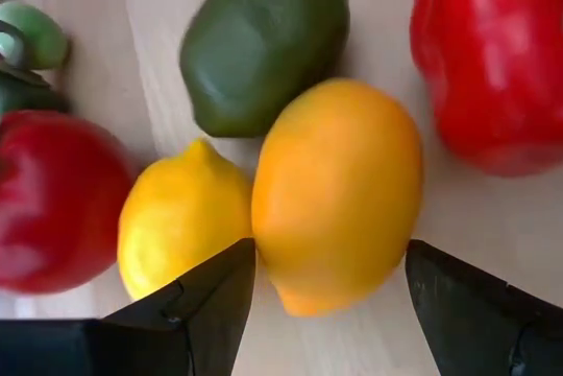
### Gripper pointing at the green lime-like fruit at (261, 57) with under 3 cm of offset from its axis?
No

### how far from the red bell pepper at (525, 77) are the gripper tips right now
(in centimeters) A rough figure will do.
7

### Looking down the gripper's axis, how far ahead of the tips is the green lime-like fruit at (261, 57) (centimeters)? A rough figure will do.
3

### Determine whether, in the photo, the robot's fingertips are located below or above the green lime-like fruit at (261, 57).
Below

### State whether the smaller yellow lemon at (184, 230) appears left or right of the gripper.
left

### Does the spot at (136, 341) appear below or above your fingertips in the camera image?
Below

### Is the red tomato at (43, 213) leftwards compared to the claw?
Yes

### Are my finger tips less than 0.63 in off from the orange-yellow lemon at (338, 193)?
No

